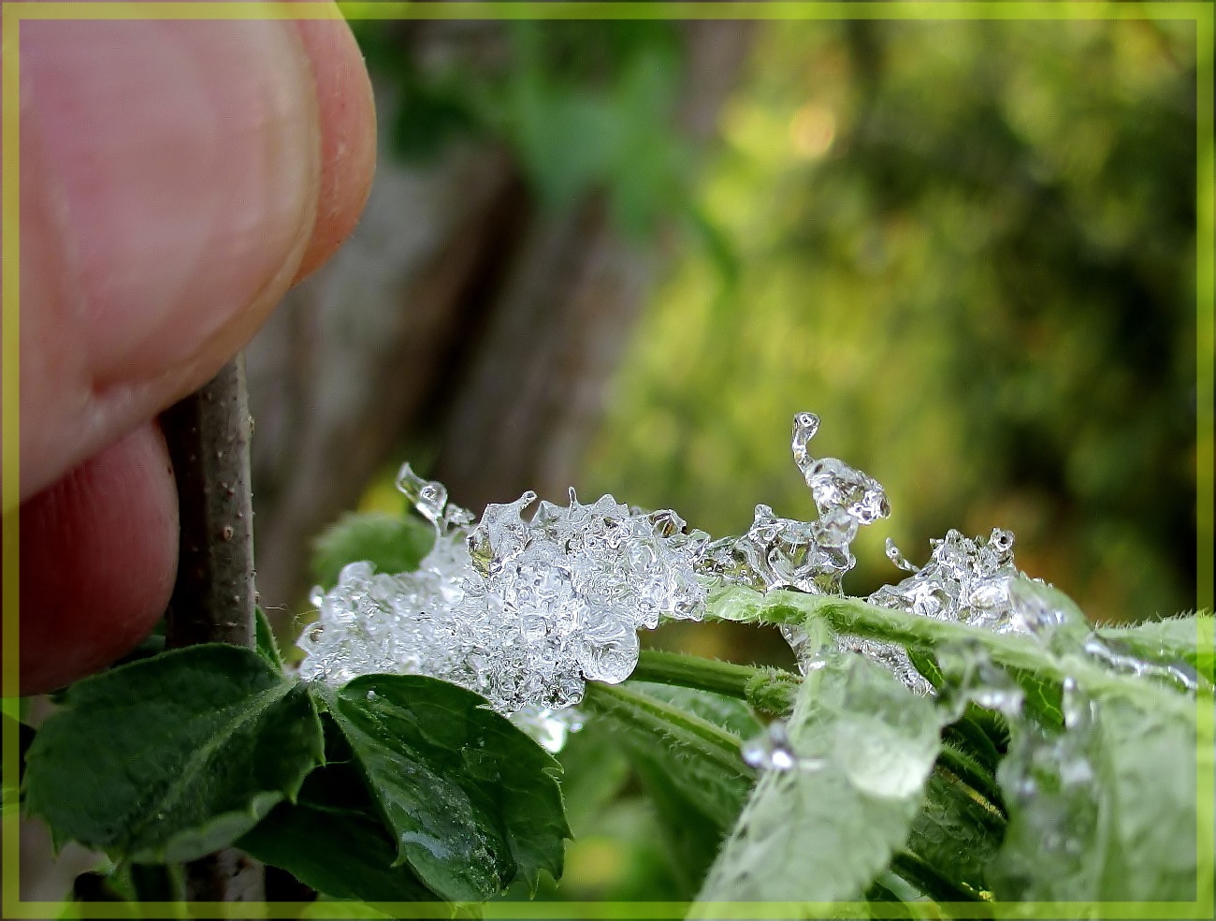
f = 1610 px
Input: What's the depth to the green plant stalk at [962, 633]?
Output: 5.8 centimetres
